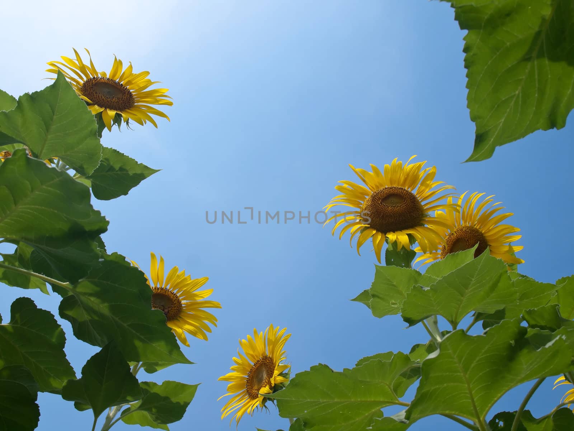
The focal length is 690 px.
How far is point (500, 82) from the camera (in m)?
0.651
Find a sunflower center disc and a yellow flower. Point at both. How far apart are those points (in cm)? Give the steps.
Sunflower center disc: at (393, 209), depth ≈ 133.9 cm
Yellow flower: at (391, 205), depth ≈ 134.9 cm
Difference in the image plane ≈ 0.9 cm
Depth difference = 134.9 - 133.9 = 1.0 cm
Total distance = √(difference in the image plane² + depth difference²) = √(0.9² + 1.0²) = 1.3 cm
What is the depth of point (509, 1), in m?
0.640
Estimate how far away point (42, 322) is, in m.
0.808
